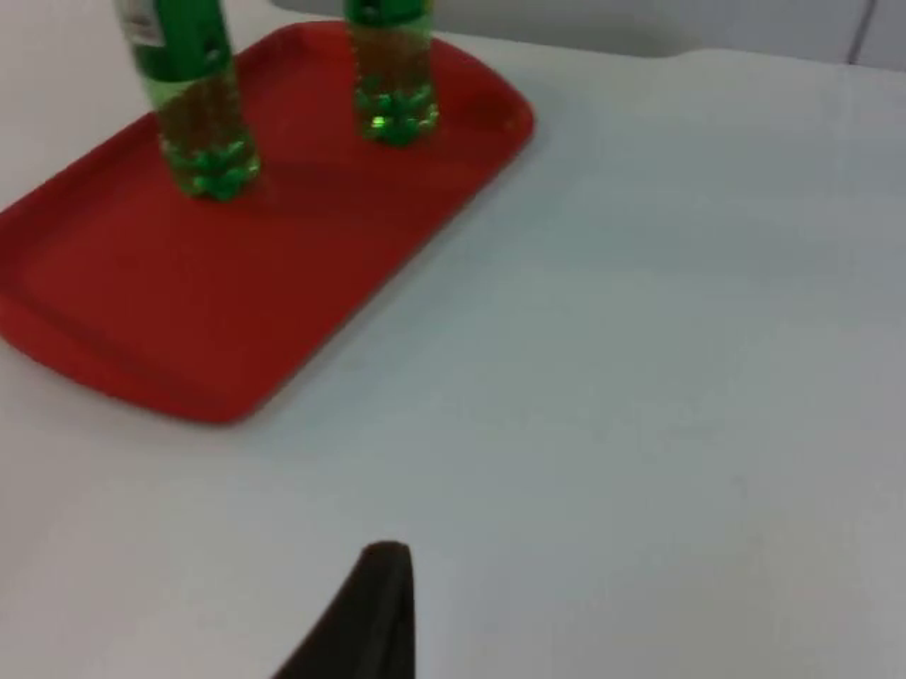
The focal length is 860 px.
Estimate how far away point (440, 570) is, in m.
0.425
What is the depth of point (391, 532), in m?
0.439
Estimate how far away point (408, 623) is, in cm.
10.1
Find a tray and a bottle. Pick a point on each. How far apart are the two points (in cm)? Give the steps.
Tray: at (180, 304), depth ≈ 54.4 cm
Bottle: at (177, 38), depth ≈ 51.2 cm
Gap in the image plane ≈ 15.4 cm
Depth gap = 54.4 − 51.2 = 3.2 cm
Total distance = √(gap in the image plane² + depth gap²) = √(15.4² + 3.2²) = 15.7 cm
